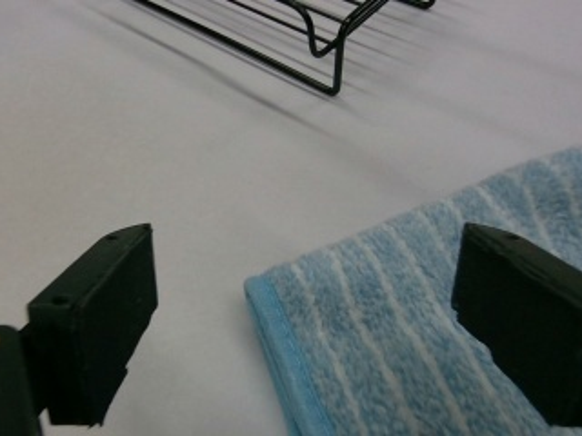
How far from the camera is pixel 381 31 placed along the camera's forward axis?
251mm

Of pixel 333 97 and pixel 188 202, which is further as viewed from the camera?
pixel 333 97

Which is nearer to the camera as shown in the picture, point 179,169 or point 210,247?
point 210,247

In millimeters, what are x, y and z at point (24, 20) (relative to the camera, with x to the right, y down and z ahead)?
(-195, -144, 276)

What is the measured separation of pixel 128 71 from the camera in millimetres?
238

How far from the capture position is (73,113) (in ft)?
0.719

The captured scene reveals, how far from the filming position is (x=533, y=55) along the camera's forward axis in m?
0.234

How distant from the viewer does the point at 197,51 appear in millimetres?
247

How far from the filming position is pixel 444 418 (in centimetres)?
12.5

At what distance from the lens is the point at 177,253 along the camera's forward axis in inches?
6.61

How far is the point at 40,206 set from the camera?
184 mm

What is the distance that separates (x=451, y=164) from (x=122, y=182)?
15.9 centimetres

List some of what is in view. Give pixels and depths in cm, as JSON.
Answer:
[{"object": "blue towel", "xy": [413, 304], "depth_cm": 14.3}]

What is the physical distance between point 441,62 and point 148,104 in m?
0.170

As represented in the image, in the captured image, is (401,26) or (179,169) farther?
(401,26)

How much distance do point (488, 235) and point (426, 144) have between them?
4.69 inches

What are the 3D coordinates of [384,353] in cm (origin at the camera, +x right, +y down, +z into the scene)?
(3.1, 4.6, 13.5)

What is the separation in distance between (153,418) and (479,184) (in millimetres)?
156
